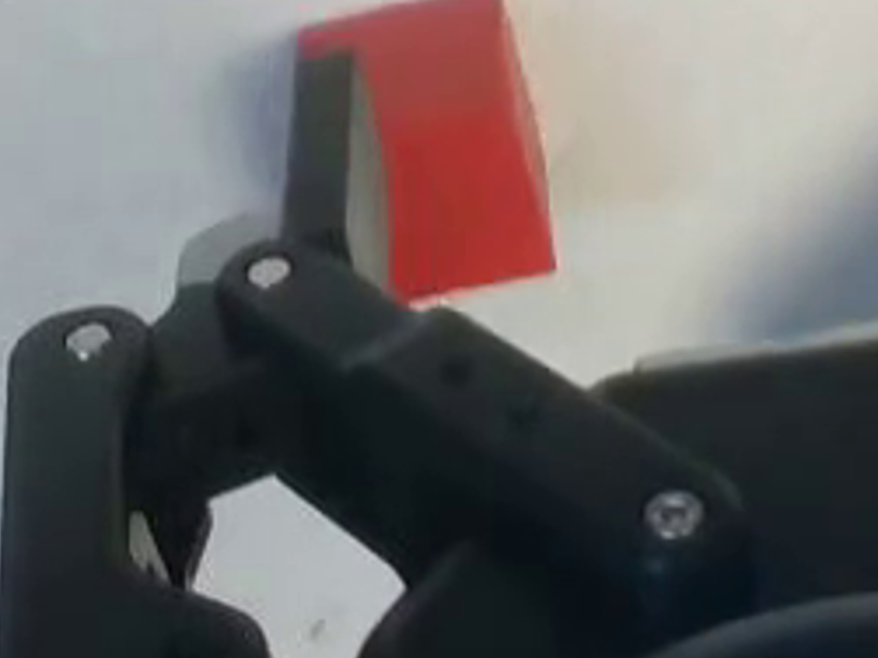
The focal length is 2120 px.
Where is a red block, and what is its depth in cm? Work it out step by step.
Location: (463, 162)
Endpoints: (395, 4), (470, 285)
Size in pixels = √((470 - 395)² + (285 - 4)²) = 291 px
True size ≈ 6.8 cm
Distance = focal length · true size / size in pixels = 2120 · 6.8 / 291 = 49.5 cm
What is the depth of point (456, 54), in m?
0.474
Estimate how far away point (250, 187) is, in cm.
52.9
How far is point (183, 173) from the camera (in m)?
0.526
